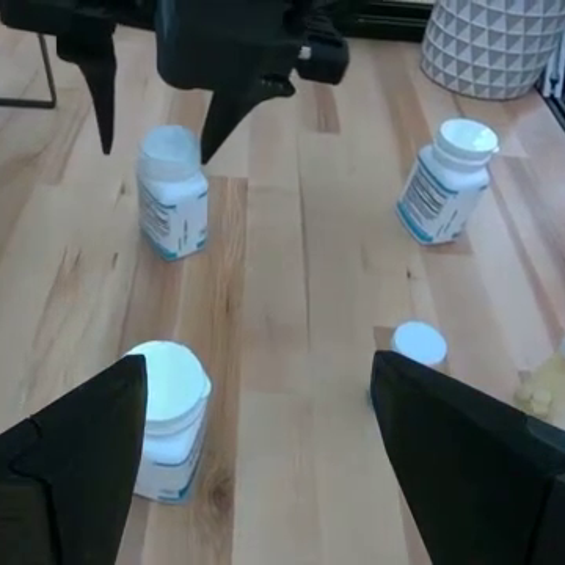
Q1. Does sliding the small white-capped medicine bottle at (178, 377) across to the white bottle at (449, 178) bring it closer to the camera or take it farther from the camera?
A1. farther

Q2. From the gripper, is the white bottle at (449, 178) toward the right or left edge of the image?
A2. right

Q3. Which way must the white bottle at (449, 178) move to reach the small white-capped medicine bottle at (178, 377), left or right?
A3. left

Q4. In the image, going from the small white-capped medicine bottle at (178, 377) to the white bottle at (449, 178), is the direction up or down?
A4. up

